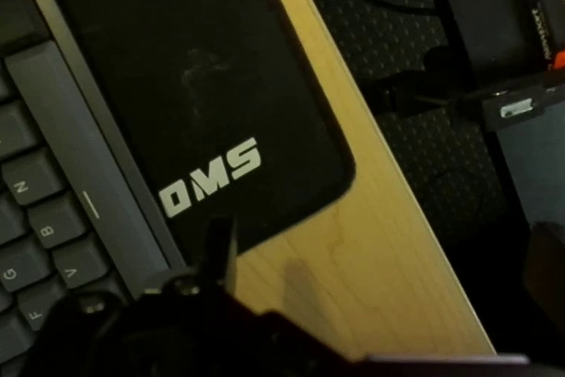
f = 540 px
the long grey plastic spacebar width estimate = 1.8 cm
distance from camera to the long grey plastic spacebar = 18.9 cm
the long grey plastic spacebar longest dimension = 9.7 cm
